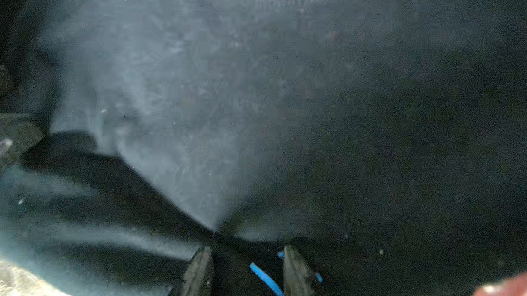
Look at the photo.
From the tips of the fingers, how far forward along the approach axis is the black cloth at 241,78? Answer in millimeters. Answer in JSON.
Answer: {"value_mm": 42}
